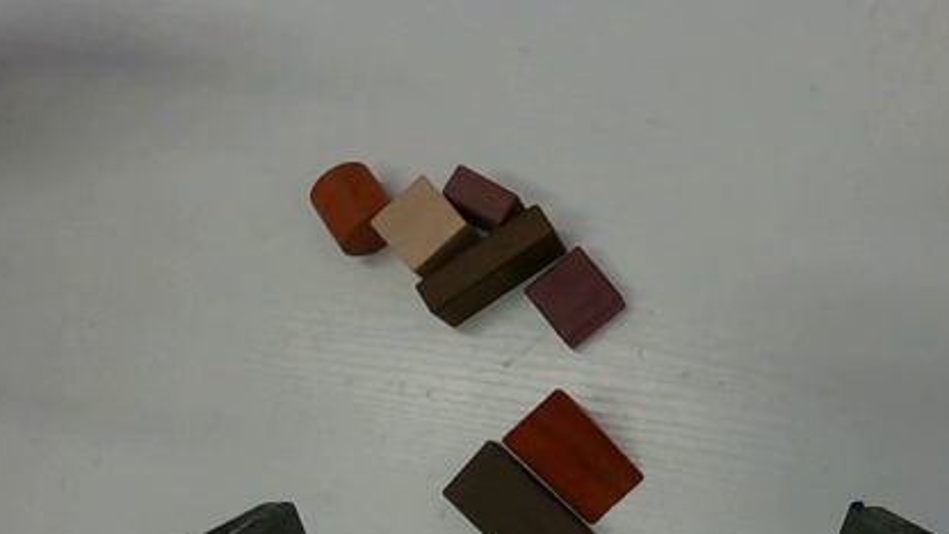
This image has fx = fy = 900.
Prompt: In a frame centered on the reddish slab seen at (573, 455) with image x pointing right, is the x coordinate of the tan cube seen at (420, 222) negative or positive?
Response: Negative.

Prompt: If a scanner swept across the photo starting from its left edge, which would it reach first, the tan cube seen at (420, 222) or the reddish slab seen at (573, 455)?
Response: The tan cube.

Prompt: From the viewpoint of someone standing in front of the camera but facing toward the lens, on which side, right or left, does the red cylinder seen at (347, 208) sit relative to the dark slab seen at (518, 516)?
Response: Right.

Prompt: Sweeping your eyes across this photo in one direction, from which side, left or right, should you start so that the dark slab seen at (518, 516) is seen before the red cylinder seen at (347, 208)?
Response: Right.

